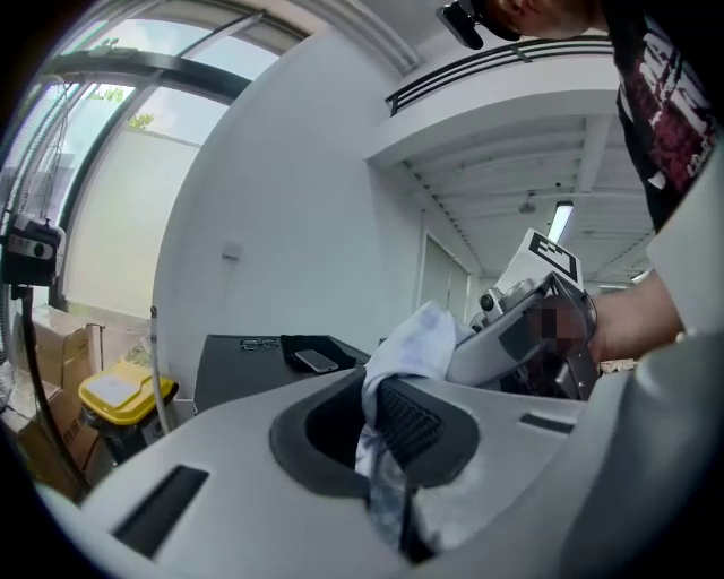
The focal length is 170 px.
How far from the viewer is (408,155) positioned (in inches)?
49.58

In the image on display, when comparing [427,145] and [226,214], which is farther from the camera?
[427,145]

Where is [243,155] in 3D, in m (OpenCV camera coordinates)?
(-0.693, -0.758, 0.730)

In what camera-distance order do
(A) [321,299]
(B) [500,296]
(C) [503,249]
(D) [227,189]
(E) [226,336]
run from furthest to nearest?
(C) [503,249], (A) [321,299], (D) [227,189], (E) [226,336], (B) [500,296]

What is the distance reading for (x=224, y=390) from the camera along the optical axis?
0.27 meters

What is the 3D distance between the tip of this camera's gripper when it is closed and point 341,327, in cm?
125.1

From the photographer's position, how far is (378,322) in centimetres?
162.5

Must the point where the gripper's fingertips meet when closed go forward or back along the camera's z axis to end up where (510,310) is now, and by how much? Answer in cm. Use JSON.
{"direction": "back", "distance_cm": 2.2}

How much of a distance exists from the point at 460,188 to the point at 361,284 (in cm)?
175.1

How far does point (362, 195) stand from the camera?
1.38 meters

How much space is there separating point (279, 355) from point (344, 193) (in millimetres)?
1214

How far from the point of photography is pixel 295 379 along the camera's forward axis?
15.79 inches

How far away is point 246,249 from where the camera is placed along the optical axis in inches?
32.51

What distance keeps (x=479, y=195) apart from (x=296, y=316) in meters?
2.45

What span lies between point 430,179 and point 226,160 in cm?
201.3

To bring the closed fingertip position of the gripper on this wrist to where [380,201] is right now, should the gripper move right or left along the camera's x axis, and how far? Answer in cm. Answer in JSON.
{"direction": "right", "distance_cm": 16.4}

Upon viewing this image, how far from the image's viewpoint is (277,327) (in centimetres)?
97.1

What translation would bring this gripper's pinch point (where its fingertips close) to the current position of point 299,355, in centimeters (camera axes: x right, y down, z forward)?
(-22.5, 18.7, 43.1)

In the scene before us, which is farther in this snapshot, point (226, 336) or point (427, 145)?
point (427, 145)

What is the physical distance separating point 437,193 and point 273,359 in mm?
2490

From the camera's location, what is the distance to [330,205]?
118.0 centimetres

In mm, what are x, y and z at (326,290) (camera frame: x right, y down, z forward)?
(-261, 33, 1207)

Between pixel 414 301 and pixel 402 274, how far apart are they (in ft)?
1.44

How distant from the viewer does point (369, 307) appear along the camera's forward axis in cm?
152.1

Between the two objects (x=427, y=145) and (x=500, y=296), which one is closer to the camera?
(x=500, y=296)

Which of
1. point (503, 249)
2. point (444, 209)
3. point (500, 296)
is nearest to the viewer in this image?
point (500, 296)

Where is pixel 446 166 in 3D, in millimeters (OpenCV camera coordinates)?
(896, -1279, 1516)
